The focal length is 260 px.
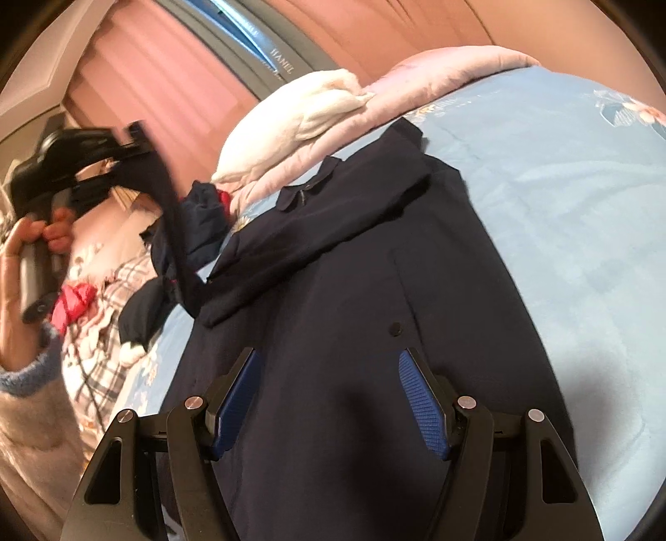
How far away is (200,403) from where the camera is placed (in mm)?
74

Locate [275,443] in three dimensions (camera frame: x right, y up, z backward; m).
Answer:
(-0.040, -0.112, -0.157)

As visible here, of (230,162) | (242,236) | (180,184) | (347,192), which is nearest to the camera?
(347,192)

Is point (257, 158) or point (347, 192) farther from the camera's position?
point (257, 158)

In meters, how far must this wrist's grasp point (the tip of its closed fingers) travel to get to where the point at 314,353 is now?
0.07

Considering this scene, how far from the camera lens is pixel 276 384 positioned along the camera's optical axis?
0.645 ft

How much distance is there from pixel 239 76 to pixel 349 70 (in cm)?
57.9

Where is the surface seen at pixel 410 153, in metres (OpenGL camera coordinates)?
(0.099, 0.169, -0.284)

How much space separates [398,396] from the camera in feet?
0.43

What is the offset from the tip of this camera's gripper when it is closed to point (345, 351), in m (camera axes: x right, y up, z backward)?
(0.009, -0.008, -0.046)

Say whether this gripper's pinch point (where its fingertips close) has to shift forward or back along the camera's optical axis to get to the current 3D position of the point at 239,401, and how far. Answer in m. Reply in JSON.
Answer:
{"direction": "back", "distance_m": 0.043}

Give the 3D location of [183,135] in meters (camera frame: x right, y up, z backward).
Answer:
(-0.918, 0.947, -1.200)

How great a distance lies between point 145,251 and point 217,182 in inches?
33.25

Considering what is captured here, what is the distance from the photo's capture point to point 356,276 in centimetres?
22.3

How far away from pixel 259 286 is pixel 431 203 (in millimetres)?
235

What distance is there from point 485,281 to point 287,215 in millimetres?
405

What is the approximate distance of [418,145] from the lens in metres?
0.32

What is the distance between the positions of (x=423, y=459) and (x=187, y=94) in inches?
68.69

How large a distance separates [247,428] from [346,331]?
0.385ft

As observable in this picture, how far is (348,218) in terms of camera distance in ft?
0.94

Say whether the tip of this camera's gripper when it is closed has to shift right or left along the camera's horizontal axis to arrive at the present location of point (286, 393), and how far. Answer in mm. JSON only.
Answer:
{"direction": "left", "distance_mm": 36}

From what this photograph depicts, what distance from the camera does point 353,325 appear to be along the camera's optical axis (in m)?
0.19

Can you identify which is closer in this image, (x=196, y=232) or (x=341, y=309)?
(x=341, y=309)

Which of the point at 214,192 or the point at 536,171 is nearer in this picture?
the point at 536,171

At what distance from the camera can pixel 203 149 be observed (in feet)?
4.24

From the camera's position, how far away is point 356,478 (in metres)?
0.11

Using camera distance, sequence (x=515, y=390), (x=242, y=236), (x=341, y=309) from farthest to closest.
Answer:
(x=242, y=236)
(x=341, y=309)
(x=515, y=390)
